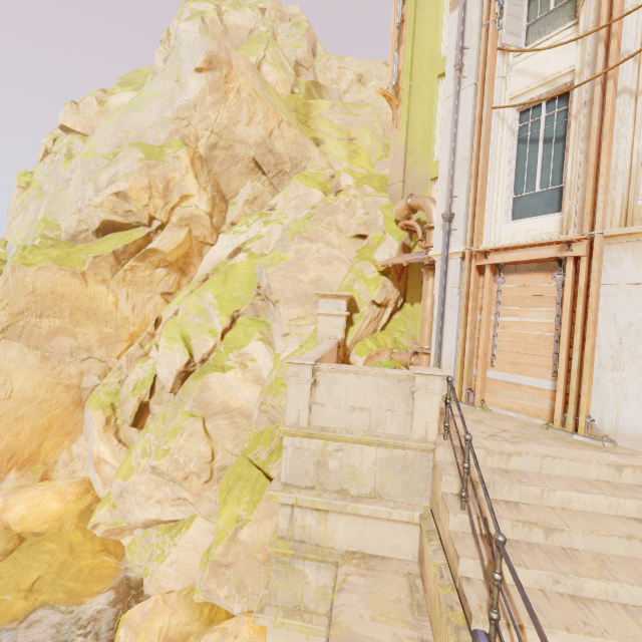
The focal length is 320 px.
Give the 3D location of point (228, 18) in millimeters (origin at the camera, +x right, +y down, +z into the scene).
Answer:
(-7263, -23672, 25125)

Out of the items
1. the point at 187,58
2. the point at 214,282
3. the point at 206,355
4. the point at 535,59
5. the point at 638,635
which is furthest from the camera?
the point at 187,58

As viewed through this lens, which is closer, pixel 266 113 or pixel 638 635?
pixel 638 635

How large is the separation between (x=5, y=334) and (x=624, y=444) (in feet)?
67.3

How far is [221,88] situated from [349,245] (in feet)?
34.1

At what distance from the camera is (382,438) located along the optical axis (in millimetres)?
5082

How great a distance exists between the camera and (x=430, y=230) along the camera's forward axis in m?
10.8

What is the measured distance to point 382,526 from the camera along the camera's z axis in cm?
516

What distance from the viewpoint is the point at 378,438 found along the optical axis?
16.7ft

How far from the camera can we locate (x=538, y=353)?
650cm

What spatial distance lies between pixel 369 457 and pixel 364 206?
36.0ft

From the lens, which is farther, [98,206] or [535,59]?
[98,206]

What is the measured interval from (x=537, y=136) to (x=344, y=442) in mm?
7662

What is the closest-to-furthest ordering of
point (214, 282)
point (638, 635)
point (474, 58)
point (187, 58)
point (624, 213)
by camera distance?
point (638, 635) < point (624, 213) < point (474, 58) < point (214, 282) < point (187, 58)

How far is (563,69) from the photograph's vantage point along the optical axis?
6453 millimetres

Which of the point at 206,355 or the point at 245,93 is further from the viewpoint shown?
the point at 245,93

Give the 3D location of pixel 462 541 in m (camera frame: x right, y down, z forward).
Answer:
(1.66, 2.58, 3.76)

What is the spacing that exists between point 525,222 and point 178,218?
567 inches

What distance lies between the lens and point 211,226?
1612 cm

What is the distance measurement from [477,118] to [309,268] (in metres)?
7.29

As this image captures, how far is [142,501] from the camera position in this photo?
12.4m

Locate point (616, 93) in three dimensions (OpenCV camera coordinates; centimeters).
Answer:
(520, -400, 565)

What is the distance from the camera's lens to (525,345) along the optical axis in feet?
22.0
